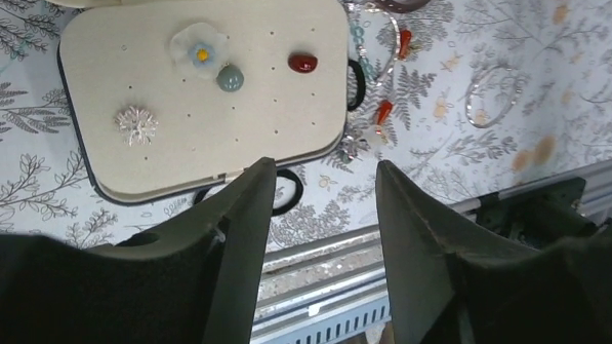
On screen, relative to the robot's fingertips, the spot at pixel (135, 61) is higher.
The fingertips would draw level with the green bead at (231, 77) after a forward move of 3.0 in.
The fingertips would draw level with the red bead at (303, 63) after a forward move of 3.8 in.
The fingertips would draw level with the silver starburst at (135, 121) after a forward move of 2.0 in.
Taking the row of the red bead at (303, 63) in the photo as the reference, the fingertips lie below it.
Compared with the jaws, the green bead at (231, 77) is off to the left.
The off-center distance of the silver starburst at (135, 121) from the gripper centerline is 3.8 in left.
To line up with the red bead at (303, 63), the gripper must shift left.
